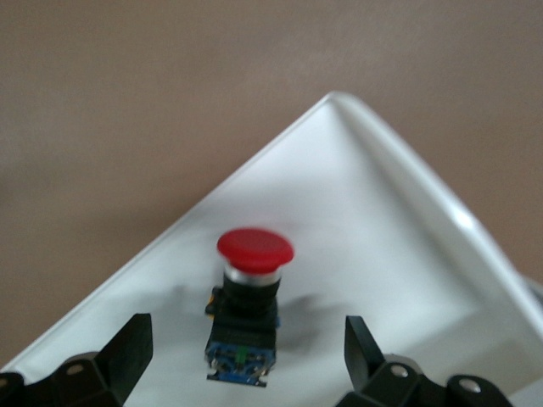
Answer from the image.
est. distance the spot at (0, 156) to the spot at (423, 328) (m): 0.41
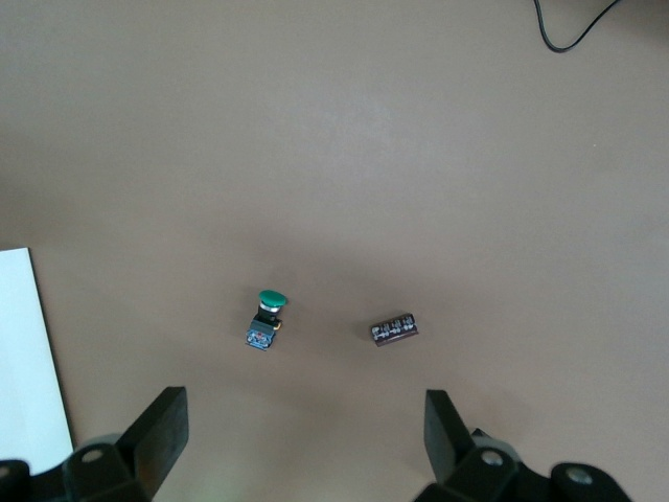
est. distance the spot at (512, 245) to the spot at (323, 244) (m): 0.26
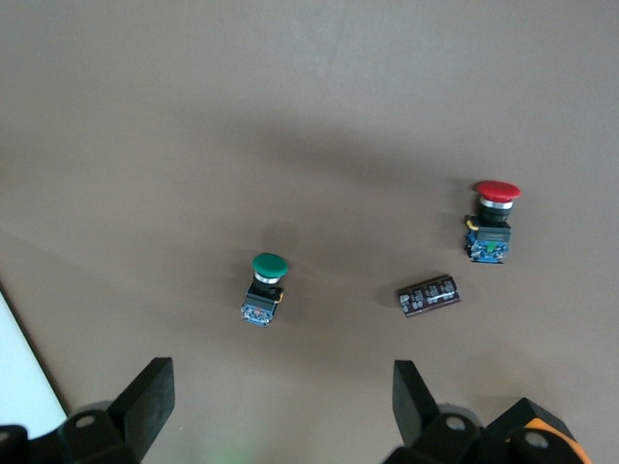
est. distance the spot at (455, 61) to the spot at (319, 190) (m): 0.17
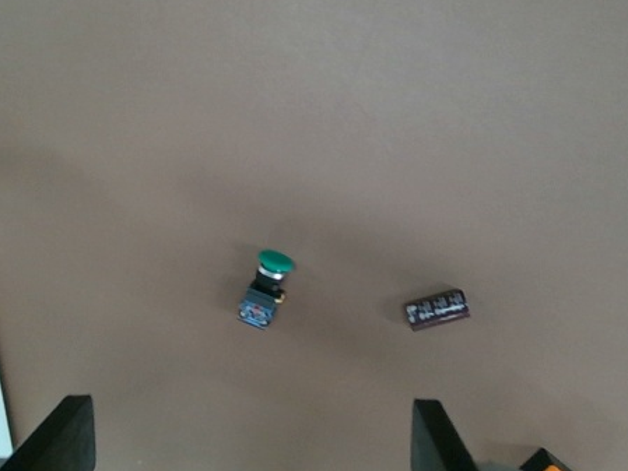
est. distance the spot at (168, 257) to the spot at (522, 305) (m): 0.39
